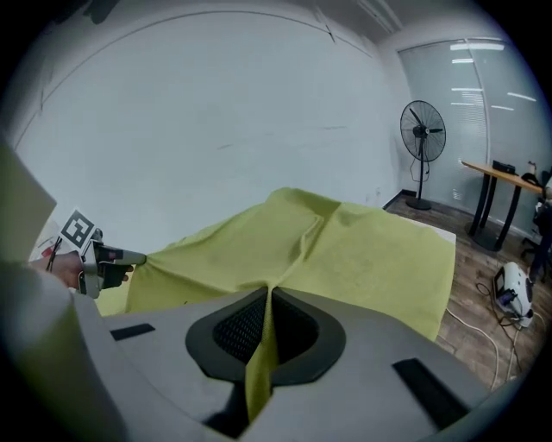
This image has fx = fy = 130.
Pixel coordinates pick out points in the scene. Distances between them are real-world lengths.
measured distance the spot at pixel [173, 146] to the spot at pixel [164, 182] - 18 cm
the spot at pixel [253, 169] z distance from camera - 67 cm
depth at the spot at pixel [172, 147] - 48 cm
